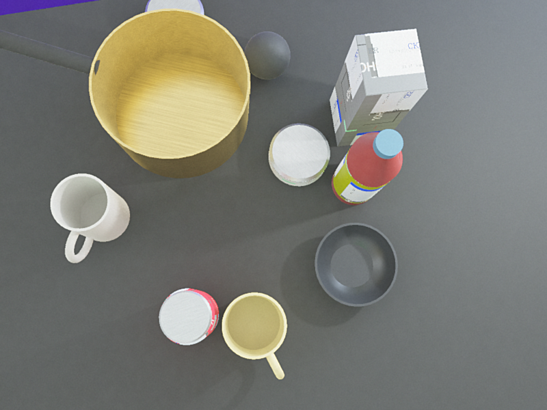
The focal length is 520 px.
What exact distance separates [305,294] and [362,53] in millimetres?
330

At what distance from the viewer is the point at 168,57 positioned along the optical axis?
77.9cm

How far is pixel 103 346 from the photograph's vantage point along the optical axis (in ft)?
2.31

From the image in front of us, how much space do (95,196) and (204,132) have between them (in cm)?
17.8

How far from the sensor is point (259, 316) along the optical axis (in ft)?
2.35

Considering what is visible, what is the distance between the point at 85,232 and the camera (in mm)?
640

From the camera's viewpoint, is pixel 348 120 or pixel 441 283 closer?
pixel 348 120

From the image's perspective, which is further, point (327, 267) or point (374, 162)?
point (327, 267)

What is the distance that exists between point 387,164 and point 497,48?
1.200 ft

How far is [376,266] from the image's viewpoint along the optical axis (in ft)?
2.41

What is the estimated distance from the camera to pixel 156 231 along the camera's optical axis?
28.94 inches

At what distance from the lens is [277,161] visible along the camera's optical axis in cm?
72.6

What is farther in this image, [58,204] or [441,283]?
[441,283]

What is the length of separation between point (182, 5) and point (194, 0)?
0.062 ft

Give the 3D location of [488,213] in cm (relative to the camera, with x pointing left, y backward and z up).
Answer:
(-31.2, -76.2, -1.2)

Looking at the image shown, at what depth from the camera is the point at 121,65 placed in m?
0.73

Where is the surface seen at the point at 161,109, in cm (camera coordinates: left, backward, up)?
(16.4, -76.4, 13.9)
